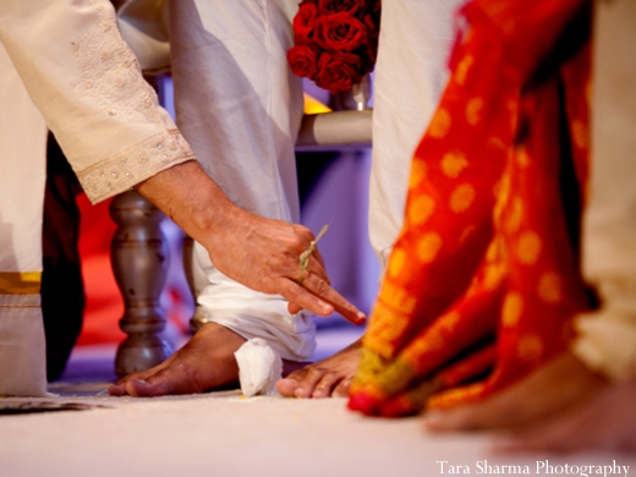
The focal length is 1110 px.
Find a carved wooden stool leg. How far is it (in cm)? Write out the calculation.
Location: (140, 281)
Edges: (132, 191), (142, 367)
Size in pixels = √((142 − 132)² + (367 − 191)²) = 176 px
True size ≈ 22.5 cm
Distance = focal length × true size / size in pixels = 1110 × 22.5 / 176 = 141.9 cm
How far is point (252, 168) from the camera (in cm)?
125.1
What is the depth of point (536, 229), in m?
0.776
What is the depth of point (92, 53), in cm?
109.9
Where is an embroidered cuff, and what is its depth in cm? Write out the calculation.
Location: (135, 164)
Edges: (83, 188), (185, 141)
Size in pixels = √((185 − 83)² + (188 − 141)²) = 112 px
True size ≈ 10.8 cm
Distance = focal length × true size / size in pixels = 1110 × 10.8 / 112 = 107.0 cm
